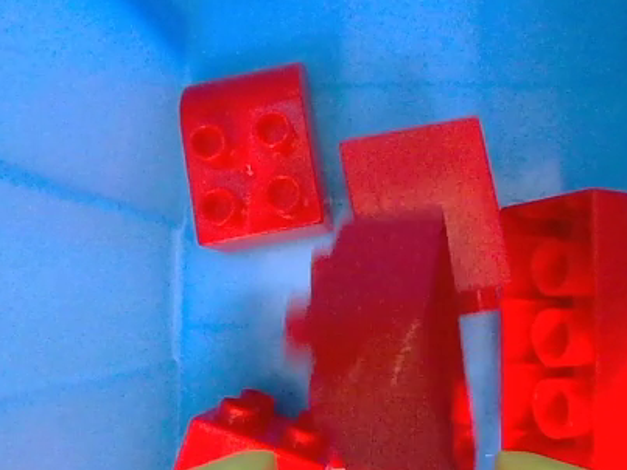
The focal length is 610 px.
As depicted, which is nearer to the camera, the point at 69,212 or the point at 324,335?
the point at 324,335

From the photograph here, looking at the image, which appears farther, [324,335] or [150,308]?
[150,308]

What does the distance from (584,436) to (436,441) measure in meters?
0.048

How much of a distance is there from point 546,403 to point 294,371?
6.6 centimetres

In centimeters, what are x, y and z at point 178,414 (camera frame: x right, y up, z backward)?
(-3.6, -4.8, -16.6)

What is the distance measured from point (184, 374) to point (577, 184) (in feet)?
0.384

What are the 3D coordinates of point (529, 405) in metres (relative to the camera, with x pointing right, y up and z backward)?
(0.049, -0.038, -0.132)

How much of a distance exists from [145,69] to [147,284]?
0.052m

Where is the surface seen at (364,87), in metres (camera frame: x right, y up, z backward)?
(0.014, 0.040, -0.168)

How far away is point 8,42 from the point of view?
109 millimetres

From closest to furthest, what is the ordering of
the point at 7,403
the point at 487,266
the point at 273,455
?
1. the point at 273,455
2. the point at 7,403
3. the point at 487,266

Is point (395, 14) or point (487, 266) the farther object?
point (395, 14)

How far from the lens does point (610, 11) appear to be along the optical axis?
158 mm

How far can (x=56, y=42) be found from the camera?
0.121 metres

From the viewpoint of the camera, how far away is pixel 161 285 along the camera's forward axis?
0.522 feet

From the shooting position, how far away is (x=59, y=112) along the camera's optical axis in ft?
0.400

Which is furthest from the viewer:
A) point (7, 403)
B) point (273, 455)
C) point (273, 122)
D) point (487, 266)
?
point (273, 122)

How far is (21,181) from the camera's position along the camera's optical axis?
0.367ft

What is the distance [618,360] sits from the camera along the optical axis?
12.3 centimetres

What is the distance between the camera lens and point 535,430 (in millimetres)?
131

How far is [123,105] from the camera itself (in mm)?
144

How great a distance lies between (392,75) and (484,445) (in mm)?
102

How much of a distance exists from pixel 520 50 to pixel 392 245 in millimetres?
87
